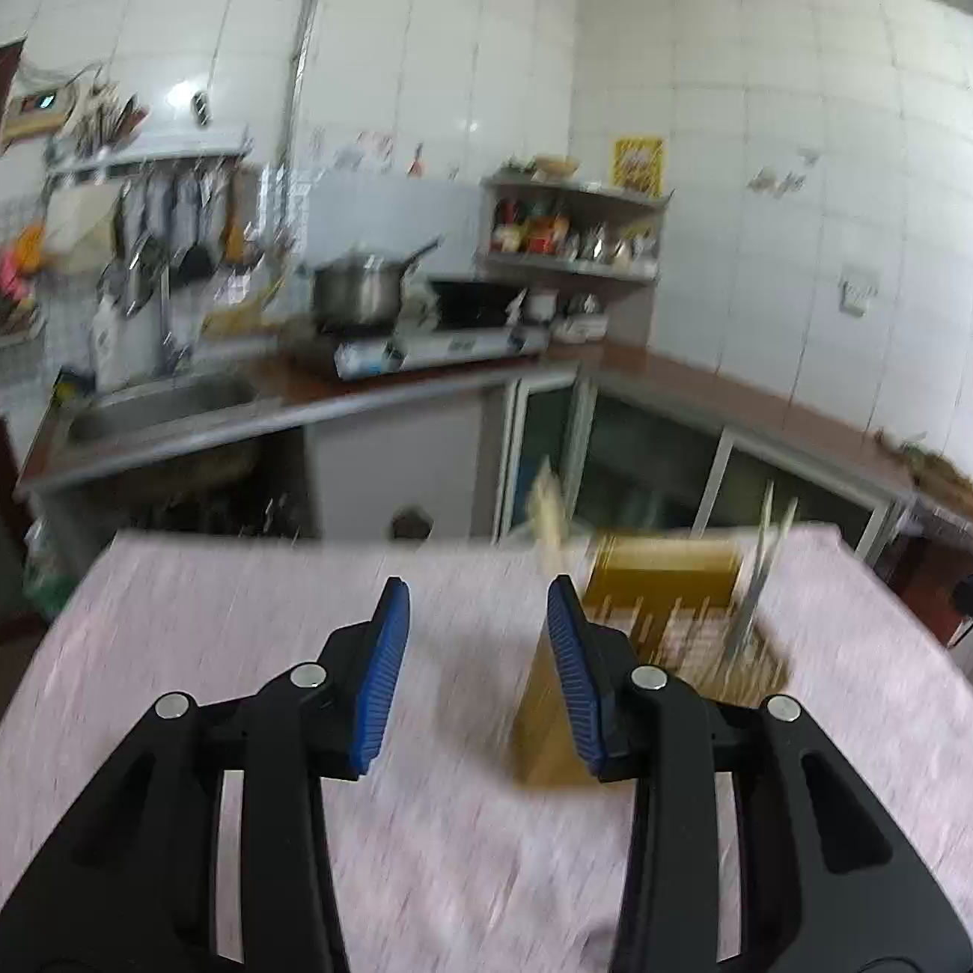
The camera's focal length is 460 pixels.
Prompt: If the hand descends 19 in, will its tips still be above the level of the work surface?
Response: No

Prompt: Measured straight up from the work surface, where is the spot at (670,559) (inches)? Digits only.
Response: 6.0

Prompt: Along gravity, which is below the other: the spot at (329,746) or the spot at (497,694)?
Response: spot at (497,694)

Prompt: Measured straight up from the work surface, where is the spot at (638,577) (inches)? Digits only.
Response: 5.6

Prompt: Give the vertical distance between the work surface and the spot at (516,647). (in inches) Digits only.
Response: 0.0

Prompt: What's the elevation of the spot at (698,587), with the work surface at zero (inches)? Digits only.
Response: 5.3

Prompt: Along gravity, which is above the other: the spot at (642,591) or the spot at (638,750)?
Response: spot at (638,750)

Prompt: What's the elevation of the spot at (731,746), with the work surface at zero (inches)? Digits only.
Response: 9.7

